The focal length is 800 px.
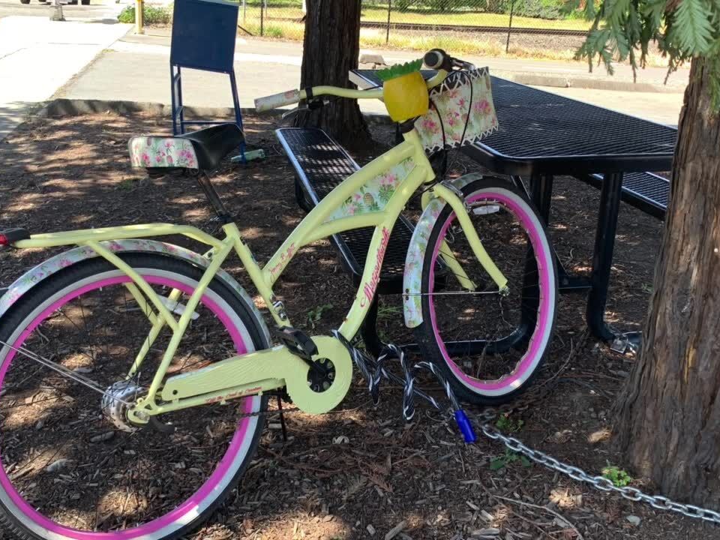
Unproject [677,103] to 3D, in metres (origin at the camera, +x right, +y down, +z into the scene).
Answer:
(4.93, -2.60, 12.68)

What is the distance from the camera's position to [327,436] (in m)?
2.94

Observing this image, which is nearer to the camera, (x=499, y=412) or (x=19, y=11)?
(x=499, y=412)

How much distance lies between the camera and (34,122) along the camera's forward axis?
7746mm

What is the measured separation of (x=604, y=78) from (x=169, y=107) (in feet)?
30.9

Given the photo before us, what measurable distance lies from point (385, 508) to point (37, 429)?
52.4 inches

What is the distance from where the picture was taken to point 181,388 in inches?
93.6

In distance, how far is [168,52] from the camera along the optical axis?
14.0 m

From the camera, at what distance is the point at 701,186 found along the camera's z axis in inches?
93.9

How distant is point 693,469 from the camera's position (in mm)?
2589

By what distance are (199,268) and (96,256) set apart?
1.00 feet

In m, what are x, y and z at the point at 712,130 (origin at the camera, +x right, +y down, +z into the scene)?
(1.00, -0.40, 2.32)

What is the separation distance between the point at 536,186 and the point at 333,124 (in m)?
3.37

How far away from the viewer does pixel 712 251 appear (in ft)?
7.90

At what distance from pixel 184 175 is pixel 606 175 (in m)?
1.81

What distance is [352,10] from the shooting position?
20.3 ft

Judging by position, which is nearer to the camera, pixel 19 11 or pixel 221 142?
pixel 221 142

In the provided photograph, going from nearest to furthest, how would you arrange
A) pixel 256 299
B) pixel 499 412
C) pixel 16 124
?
1. pixel 499 412
2. pixel 256 299
3. pixel 16 124

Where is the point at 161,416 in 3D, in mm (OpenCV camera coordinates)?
(-687, 508, 2727)

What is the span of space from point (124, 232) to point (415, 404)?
1408 millimetres

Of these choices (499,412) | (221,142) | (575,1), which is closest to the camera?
(575,1)

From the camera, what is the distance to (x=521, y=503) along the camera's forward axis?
8.59 ft

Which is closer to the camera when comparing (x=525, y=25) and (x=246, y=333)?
(x=246, y=333)
